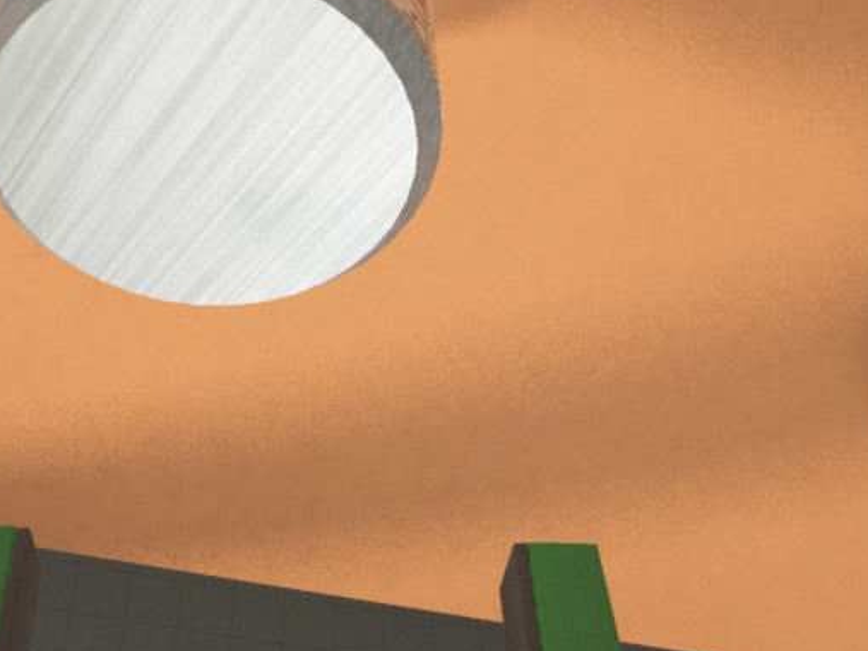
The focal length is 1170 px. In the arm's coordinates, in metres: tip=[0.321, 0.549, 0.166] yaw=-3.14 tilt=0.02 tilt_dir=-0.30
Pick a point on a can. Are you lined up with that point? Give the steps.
Can: at (208, 96)
Spot straight below the gripper: (289, 180)
Error right in the picture ~ -0.012 m
Error up in the picture ~ 0.015 m
Picture right, in the arm's axes = (cos(yaw), sin(yaw)) = (cos(-3.14), sin(-3.14)) = (-1.000, -0.002)
Picture up, in the arm's axes = (-sin(yaw), cos(yaw)) = (0.002, -1.000)
Move = error right * picture right + error up * picture up = -0.012 * (-1.000, -0.002) + 0.015 * (0.002, -1.000) = (0.012, -0.015) m
Target = tip + move = (0.321, 0.549) + (0.012, -0.015) = (0.333, 0.534) m
Length of the move = sqrt(0.012**2 + (-0.015)**2) = 0.019 m
Lined up (within 0.02 m)? 0.019 < 0.02, so yes
